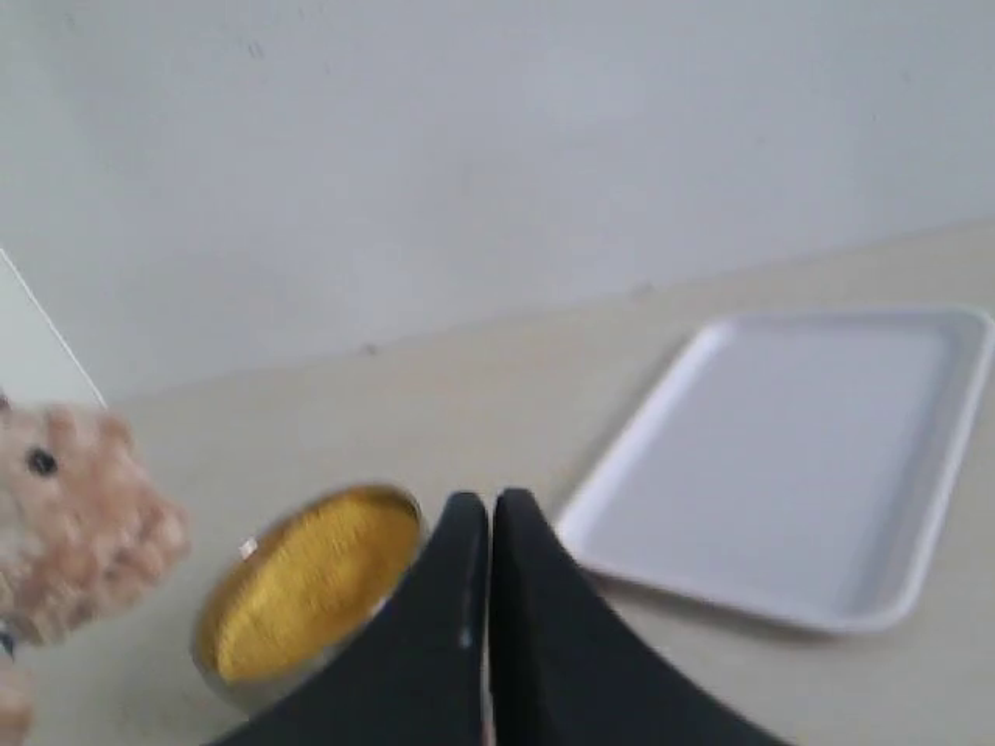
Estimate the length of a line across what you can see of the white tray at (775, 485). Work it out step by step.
True size ≈ 19.8 cm
Edges: (643, 404), (951, 486)
Size in the image = √((951 − 643)² + (486 − 404)²) = 319 px
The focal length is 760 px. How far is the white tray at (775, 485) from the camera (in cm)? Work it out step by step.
Depth = focal length × true size / size in the image = 760 × 19.8 / 319 = 47.2 cm
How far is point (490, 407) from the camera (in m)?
0.653
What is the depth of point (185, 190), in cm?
81.4
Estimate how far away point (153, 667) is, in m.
0.523
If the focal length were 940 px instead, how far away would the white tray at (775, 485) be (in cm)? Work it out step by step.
Depth = focal length × true size / size in the image = 940 × 19.8 / 319 = 58.3 cm
